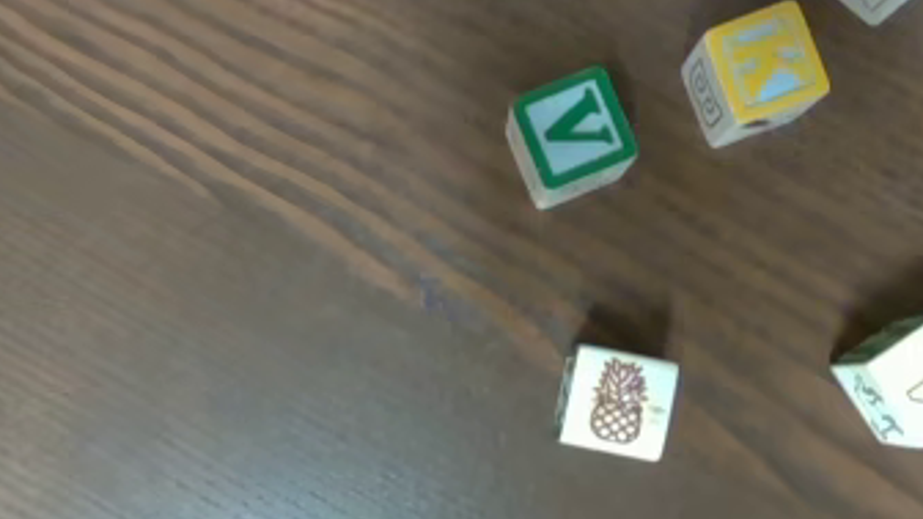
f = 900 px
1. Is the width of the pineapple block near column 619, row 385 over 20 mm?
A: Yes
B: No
A
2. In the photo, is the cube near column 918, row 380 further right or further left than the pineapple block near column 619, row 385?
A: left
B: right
B
